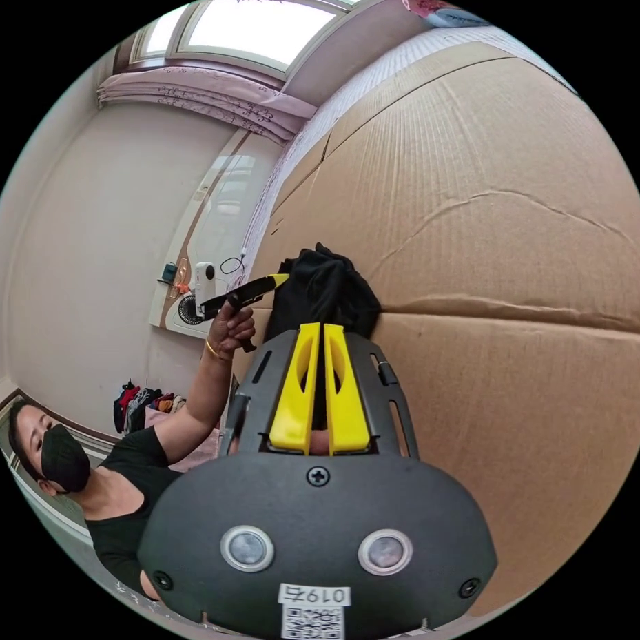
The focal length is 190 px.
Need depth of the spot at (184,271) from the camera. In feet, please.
5.4
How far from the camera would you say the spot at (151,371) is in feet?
5.1
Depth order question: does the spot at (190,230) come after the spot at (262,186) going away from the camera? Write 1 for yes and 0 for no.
0
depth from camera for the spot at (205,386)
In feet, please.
1.7
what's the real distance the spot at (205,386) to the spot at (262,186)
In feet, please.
7.7
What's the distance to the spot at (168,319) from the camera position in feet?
5.2
